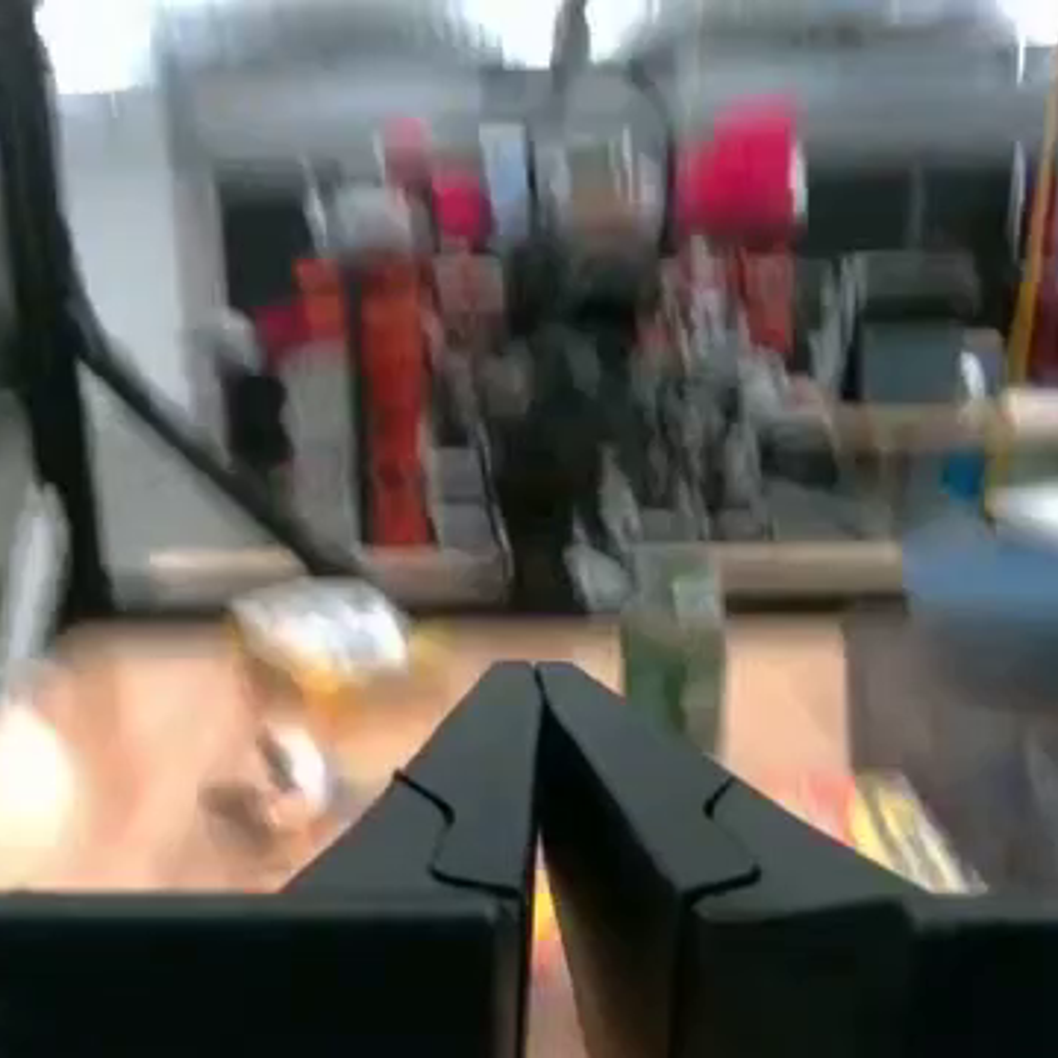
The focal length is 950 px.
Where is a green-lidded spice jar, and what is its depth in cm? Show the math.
Location: (677, 606)
Endpoints: (624, 649), (724, 649)
Size in the image = 724 − 624 = 100 px
Real size ≈ 5.1 cm
Distance from the camera = focal length × real size ÷ size in the image = 950 × 5.1 ÷ 100 = 48.5 cm
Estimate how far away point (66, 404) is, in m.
0.696
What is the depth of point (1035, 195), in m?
4.216
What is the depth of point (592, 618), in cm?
72.5
